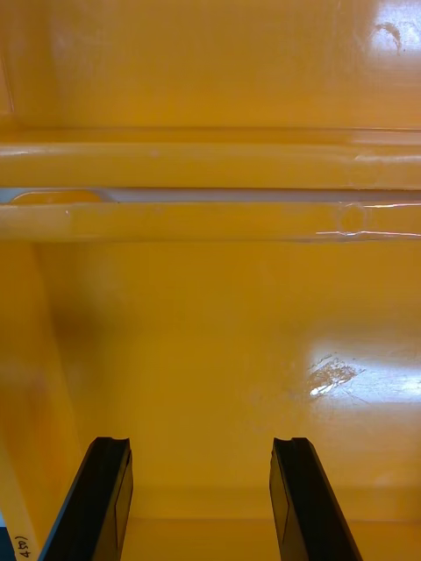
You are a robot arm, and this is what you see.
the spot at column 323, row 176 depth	122 millimetres
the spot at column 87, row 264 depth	204 millimetres
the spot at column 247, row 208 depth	122 millimetres
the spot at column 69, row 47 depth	161 millimetres
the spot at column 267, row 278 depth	207 millimetres
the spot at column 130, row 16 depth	156 millimetres
